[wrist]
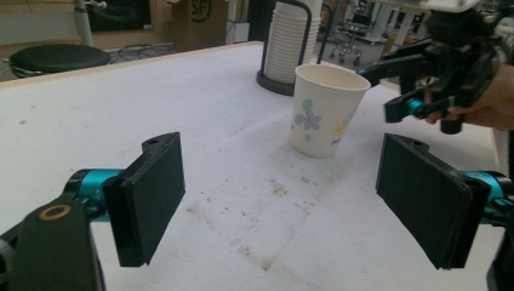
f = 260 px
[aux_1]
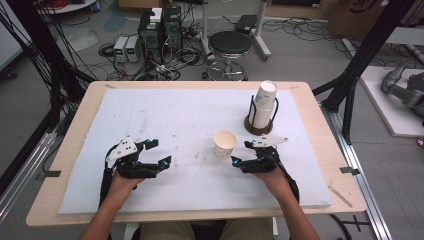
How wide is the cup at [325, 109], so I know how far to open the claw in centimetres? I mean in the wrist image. Something like 5.9 centimetres.
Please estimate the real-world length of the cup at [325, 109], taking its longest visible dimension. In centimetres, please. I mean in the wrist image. Probably 9.9 centimetres.
